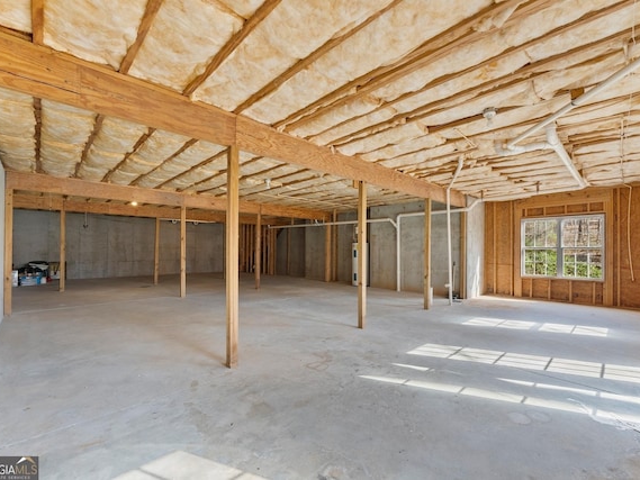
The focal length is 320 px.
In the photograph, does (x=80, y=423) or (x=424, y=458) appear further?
(x=80, y=423)

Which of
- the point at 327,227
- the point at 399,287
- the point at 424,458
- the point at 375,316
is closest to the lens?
the point at 424,458

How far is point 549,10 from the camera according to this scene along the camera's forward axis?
1687 mm

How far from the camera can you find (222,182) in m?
6.16

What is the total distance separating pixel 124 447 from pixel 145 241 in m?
11.9

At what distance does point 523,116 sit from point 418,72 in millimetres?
1385

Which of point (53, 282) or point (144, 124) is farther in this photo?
point (53, 282)

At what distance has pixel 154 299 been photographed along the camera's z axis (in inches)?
276

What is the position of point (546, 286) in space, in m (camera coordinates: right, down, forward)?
(5.24, 1.07, 7.22)

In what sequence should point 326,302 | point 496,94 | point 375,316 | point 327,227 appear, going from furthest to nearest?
point 327,227
point 326,302
point 375,316
point 496,94

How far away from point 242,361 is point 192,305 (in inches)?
141

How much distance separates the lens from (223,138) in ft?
9.90

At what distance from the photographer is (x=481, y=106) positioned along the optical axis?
277 cm

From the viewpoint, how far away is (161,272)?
12670 mm

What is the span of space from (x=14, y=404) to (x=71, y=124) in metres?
2.58

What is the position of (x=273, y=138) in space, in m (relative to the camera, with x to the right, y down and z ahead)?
(-0.49, -1.08, 3.40)

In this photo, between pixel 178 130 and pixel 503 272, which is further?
pixel 503 272

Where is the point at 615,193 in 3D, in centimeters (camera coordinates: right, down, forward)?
(595, -93, 623)

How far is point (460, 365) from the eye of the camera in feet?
10.3

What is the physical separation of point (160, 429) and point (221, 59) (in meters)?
2.45

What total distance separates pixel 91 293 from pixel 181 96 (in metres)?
7.10

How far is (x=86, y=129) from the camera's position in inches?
137

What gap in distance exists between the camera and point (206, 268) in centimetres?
1383
